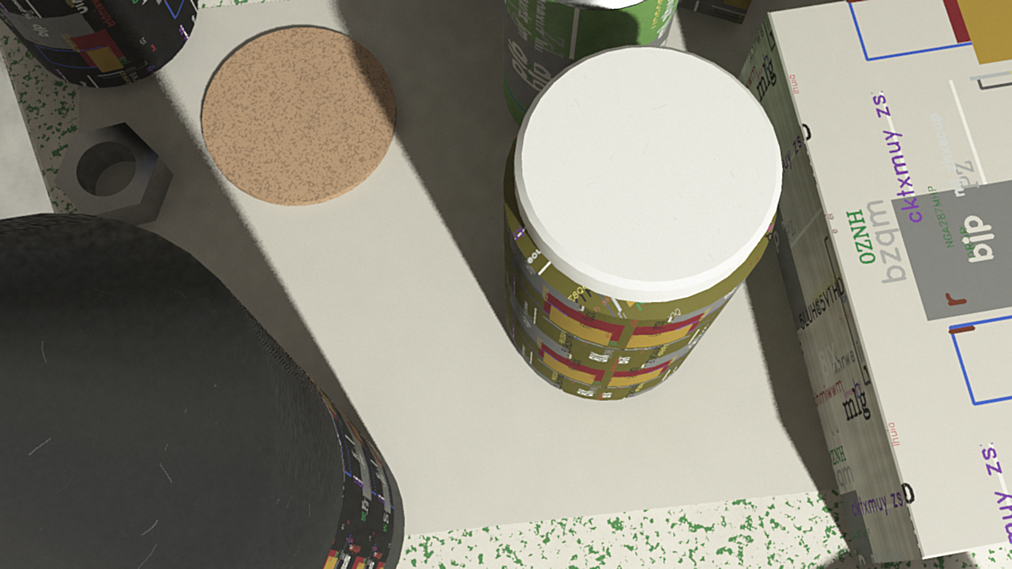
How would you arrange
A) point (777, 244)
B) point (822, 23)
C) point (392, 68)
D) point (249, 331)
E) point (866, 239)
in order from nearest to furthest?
point (249, 331)
point (866, 239)
point (822, 23)
point (777, 244)
point (392, 68)

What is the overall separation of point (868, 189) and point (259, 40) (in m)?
0.271

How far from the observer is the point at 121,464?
150 mm

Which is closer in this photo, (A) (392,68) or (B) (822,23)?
(B) (822,23)

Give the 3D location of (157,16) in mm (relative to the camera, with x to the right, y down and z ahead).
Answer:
(-147, -113, 430)

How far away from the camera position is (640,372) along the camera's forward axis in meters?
0.363

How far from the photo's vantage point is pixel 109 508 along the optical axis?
15.0 centimetres

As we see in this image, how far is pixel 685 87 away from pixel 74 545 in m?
0.205

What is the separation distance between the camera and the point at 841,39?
391 millimetres

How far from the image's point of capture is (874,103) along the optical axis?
1.257ft

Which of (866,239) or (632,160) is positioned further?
(866,239)

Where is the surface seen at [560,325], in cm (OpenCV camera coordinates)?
(1.7, 1.3, 32.3)

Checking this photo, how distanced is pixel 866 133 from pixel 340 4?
24.2 cm

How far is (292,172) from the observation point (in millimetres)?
442

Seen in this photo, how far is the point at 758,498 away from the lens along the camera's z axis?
40.5 centimetres

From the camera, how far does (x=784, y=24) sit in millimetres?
393

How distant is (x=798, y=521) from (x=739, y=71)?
0.199 m
